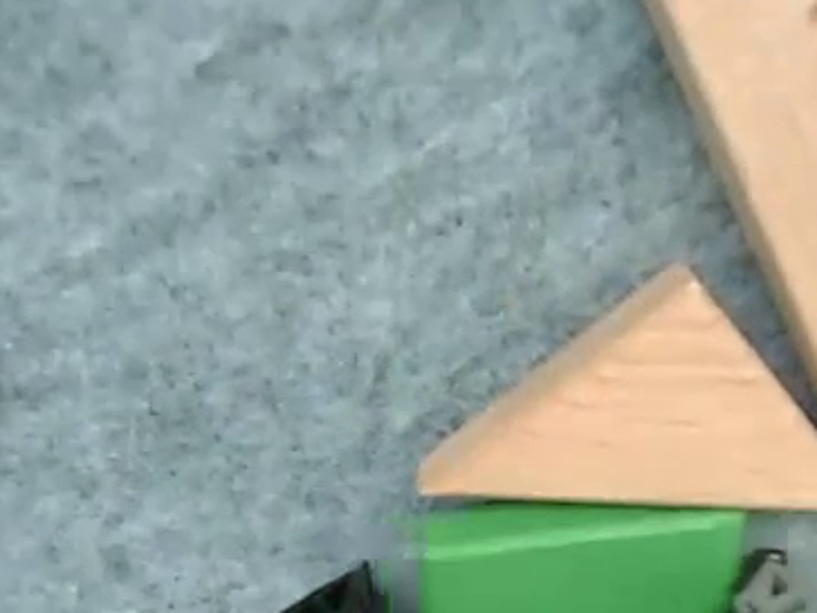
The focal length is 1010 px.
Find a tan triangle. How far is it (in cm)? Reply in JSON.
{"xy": [656, 407], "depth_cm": 10.0}
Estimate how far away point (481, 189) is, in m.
0.099
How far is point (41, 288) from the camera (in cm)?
10.3
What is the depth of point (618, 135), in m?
0.096
